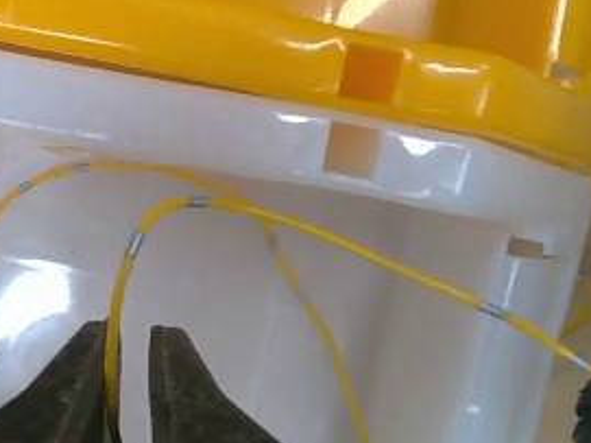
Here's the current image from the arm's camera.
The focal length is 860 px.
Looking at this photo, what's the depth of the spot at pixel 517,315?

15.5 cm

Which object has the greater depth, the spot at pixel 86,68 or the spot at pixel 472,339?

The spot at pixel 472,339

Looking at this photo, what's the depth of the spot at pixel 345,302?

19.2 cm

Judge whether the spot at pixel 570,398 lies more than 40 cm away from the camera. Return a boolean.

False

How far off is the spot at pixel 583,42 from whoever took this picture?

14.8 cm

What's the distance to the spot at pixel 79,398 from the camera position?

11.1 cm

